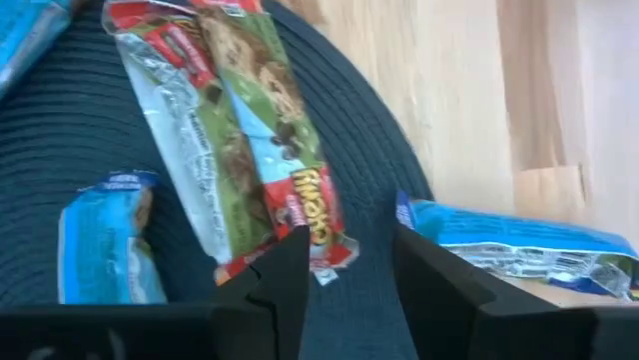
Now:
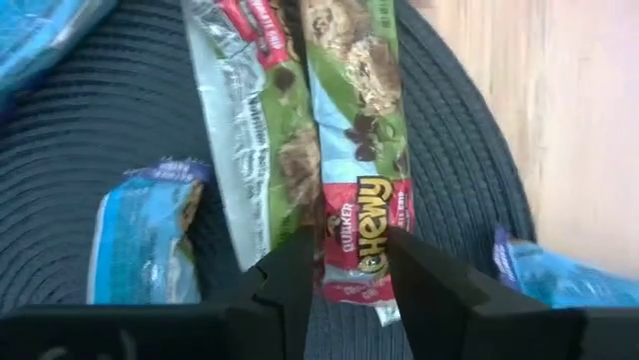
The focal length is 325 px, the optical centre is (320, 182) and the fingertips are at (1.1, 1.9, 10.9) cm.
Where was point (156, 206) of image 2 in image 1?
[111, 213]
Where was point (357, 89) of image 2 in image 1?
[273, 102]
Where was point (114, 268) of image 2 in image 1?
[80, 268]
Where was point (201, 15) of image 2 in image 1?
[135, 52]
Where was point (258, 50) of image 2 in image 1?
[188, 74]
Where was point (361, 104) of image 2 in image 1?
[279, 114]
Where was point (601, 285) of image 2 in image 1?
[469, 221]
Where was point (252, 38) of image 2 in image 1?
[181, 65]
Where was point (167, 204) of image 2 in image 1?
[121, 210]
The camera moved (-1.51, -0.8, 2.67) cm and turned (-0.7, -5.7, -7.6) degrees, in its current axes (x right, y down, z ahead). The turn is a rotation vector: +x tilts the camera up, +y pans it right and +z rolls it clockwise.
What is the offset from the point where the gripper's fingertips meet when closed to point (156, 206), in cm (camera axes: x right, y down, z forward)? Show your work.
In image 1: (111, 213)
Lens distortion: small
With the camera's turn undone = (111, 213) rotated by (0.7, 5.7, 7.6) degrees = (152, 183)
Disparity in y = 183 - 206 = -23 px
Pixels from centre = 183 - 182 = 1 px
Depth = (focal length * move down - pixels from centre * move ahead) / disparity = (325 * (-0.8) - 1 * 2.67) / (-23) = (-260 - 2.67) / (-23) = -262.67 / (-23) = 11.4 cm
Right of the camera = (x - centre x) * depth / focal length = (156 - 320) * 11.4 / 325 = -5.8 cm
Down from the camera = (y - centre y) * depth / focal length = (206 - 182) * 11.4 / 325 = 0.8 cm
From the fingertips = (right, down, depth) - fingertips = (-5.8, 0.8, 11.4) - (1.1, 1.9, 10.9) = (-6.9, -1.1, 0.5) cm
Between the fingers? no
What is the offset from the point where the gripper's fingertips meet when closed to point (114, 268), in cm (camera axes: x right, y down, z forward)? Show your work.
In image 1: (80, 268)
Lens distortion: small
With the camera's turn undone = (80, 268) rotated by (0.7, 5.7, 7.6) degrees = (119, 230)
Disparity in y = 230 - 268 = -38 px
Pixels from centre = 230 - 182 = 48 px
Depth = (focal length * move down - pixels from centre * move ahead) / disparity = (325 * (-0.8) - 48 * 2.67) / (-38) = (-260 - 128.16) / (-38) = -388.16 / (-38) = 10.2 cm
Right of the camera = (x - centre x) * depth / focal length = (114 - 320) * 10.2 / 325 = -6.5 cm
Down from the camera = (y - centre y) * depth / focal length = (268 - 182) * 10.2 / 325 = 2.7 cm
From the fingertips = (right, down, depth) - fingertips = (-6.5, 2.7, 10.2) - (1.1, 1.9, 10.9) = (-7.6, 0.8, -0.7) cm
Between the fingers? no
